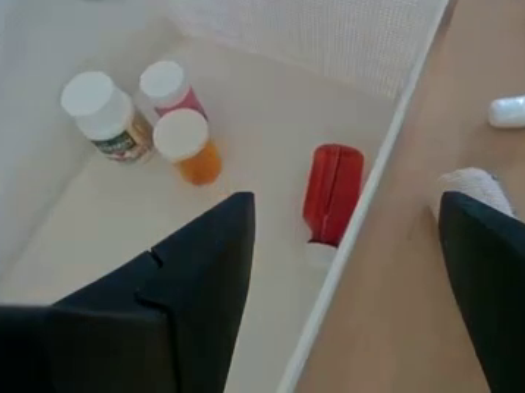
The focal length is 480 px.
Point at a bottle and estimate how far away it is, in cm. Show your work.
Location: (115, 126)
Edge pixels: (71, 80), (147, 156)
Span in pixels = sqrt((147 - 71)^2 + (156 - 80)^2) = 107 px
Actual span ≈ 9.6 cm
Depth = focal length * actual span / span in pixels = 480 * 9.6 / 107 = 43.1 cm
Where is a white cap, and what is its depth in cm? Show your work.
Location: (179, 137)
Edge pixels: (156, 147), (205, 122)
Span in pixels = sqrt((205 - 156)^2 + (147 - 122)^2) = 55 px
Actual span ≈ 4.6 cm
Depth = focal length * actual span / span in pixels = 480 * 4.6 / 55 = 40.1 cm
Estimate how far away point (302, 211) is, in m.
0.40
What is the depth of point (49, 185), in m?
0.43
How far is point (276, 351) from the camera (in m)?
0.37
